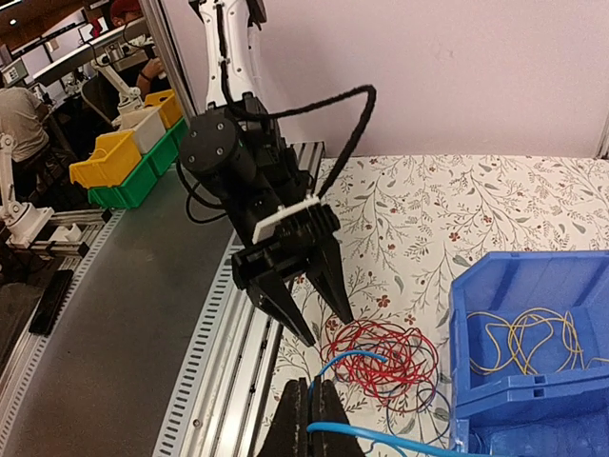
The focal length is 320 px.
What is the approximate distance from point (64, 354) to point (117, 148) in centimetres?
44.1

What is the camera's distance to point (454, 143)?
67.4 cm

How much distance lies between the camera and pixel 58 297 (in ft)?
1.764

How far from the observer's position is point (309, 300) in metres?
0.452

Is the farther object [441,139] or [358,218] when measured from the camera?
[441,139]

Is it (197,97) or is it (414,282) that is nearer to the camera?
(414,282)

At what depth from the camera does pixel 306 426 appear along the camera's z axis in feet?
0.229

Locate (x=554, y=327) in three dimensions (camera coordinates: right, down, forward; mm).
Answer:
(326, 133, 325)

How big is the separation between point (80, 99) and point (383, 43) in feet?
12.315

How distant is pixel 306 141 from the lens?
29.98 inches

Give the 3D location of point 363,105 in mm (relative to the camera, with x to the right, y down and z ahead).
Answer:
(124, -262, 663)

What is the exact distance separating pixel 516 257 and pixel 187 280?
1.585 feet

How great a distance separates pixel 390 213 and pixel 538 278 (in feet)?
0.906

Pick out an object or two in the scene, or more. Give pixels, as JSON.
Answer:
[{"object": "blue cable", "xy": [381, 439]}]

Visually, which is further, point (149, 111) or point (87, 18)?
point (87, 18)

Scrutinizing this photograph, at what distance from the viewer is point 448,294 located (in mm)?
379

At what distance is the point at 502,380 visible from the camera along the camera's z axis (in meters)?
0.221

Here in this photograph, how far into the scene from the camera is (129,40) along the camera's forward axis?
2.224ft
